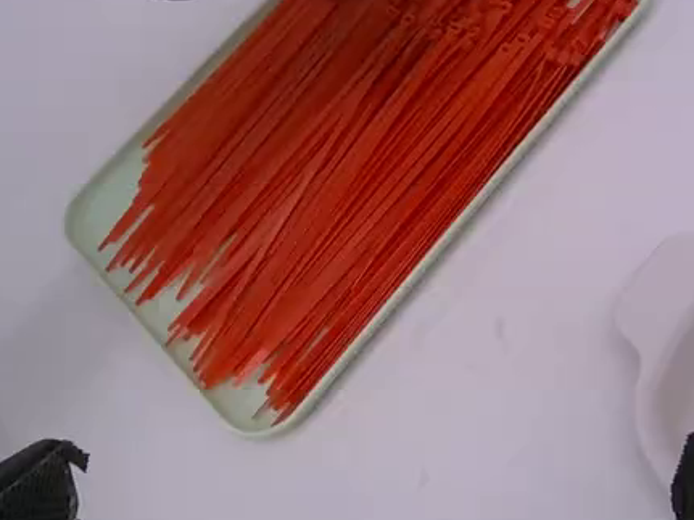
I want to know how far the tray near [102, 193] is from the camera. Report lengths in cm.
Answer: The depth is 47.4 cm.
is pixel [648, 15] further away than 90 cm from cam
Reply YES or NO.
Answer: NO
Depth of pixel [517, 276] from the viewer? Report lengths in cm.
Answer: The depth is 33.4 cm.
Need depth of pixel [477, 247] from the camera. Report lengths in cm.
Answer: That's 35.0 cm.
